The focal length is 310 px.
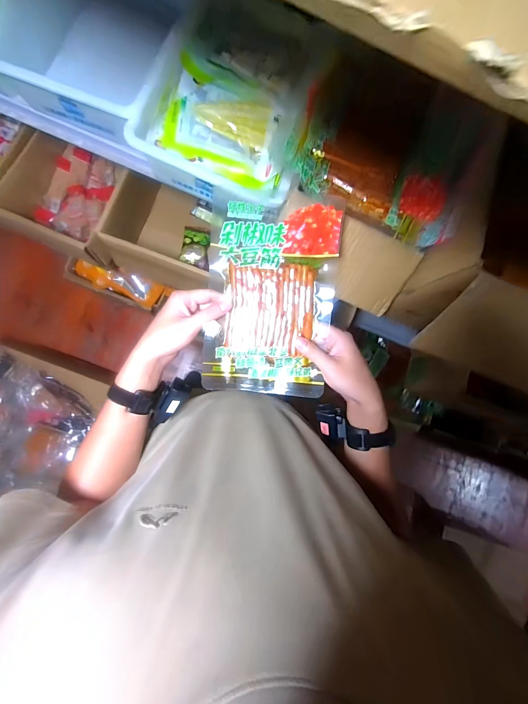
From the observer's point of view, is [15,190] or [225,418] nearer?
[225,418]

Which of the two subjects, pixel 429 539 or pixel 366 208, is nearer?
pixel 366 208

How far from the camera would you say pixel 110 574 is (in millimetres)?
201

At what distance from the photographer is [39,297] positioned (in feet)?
4.851

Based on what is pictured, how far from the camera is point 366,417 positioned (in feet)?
1.405

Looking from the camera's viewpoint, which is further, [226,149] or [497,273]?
[226,149]

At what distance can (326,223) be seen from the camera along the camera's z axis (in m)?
0.414

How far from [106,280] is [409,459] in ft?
5.468

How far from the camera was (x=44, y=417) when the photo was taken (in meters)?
1.073

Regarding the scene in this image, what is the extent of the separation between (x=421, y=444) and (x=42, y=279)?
2143mm

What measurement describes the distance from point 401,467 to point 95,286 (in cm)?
170.9

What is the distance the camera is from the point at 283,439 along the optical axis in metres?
0.383

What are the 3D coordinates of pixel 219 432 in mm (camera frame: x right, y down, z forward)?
(-56, 98, 383)

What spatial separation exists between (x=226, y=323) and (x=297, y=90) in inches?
17.91

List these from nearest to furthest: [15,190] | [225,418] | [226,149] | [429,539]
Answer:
[225,418] → [226,149] → [15,190] → [429,539]

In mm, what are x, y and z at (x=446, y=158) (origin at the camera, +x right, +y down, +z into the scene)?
(276, -294, 459)

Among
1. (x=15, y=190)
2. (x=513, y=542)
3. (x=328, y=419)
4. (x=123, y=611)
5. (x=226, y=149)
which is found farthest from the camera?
(x=513, y=542)

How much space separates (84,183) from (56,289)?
0.868m

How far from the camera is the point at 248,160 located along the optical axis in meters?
0.572

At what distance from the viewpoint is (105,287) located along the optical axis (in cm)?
106.1

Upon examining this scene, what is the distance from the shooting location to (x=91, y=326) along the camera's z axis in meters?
1.457

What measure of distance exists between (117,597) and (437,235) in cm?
55.2

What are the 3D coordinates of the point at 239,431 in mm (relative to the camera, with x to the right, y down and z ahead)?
(-31, 98, 384)
